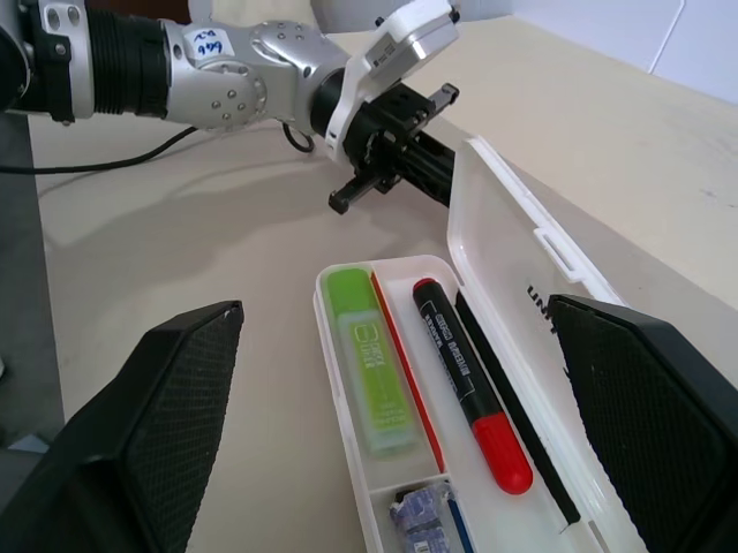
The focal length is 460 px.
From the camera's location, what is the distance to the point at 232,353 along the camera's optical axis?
0.318 feet

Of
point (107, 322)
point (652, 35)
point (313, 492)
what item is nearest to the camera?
point (313, 492)

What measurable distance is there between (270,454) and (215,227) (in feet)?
0.587

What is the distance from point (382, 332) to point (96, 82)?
0.207 metres

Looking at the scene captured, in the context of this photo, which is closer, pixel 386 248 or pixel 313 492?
pixel 313 492

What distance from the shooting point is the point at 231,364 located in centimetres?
9.6

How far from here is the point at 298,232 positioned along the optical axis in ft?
1.100

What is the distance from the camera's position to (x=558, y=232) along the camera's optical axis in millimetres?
184

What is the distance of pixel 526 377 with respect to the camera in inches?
9.33

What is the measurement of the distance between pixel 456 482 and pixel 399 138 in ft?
0.615

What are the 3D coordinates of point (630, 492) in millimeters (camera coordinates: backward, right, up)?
(-72, 43, -35)

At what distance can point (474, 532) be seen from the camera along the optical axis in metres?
0.193

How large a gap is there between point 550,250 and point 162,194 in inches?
11.63

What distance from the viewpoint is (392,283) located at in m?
0.301

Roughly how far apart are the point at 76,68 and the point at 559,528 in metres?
0.325

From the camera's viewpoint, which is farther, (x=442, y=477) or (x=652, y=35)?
(x=652, y=35)

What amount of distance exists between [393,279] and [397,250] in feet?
0.111

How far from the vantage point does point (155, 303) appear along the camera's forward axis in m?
0.279

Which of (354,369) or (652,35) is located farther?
(652,35)

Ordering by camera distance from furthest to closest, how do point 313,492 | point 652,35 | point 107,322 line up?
point 652,35 > point 107,322 > point 313,492

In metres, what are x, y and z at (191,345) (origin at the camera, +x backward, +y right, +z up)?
(-0.075, -0.028, -0.012)

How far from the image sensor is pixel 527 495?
20.8 cm

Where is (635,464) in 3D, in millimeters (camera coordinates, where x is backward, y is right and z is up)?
(-71, 43, -30)
